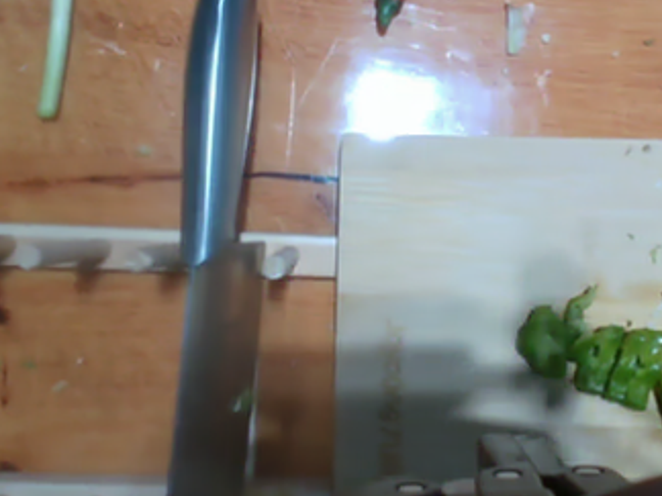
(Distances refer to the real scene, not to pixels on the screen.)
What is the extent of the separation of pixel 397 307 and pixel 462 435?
66 mm

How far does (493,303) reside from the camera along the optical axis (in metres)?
0.416

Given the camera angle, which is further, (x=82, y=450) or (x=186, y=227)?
(x=82, y=450)

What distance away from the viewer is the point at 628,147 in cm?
41.3

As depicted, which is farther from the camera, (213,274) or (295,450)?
(295,450)

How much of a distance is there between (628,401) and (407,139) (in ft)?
0.495

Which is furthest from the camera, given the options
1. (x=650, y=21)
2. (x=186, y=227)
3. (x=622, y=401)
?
(x=650, y=21)

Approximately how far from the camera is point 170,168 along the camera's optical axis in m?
0.436

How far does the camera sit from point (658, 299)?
1.359ft

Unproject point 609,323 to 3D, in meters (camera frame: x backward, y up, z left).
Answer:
(-0.415, -0.034, -0.126)

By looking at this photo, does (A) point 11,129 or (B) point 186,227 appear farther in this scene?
(A) point 11,129

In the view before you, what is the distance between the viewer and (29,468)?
44.0cm

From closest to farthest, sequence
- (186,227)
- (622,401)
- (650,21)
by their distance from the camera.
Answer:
(186,227), (622,401), (650,21)

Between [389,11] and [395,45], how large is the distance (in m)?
0.019

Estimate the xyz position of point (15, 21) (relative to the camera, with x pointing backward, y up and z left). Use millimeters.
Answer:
(-436, 106, 147)

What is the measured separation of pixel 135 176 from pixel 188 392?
0.136m

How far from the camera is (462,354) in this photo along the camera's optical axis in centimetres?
41.7

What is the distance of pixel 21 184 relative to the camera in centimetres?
43.8

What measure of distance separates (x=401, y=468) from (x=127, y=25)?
0.790 ft

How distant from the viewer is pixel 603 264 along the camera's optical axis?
1.360 feet

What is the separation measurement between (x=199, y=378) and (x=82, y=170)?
0.144m

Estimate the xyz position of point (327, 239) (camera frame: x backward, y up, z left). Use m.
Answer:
(-0.419, 0.004, 0.001)

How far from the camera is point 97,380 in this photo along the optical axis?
0.439 meters
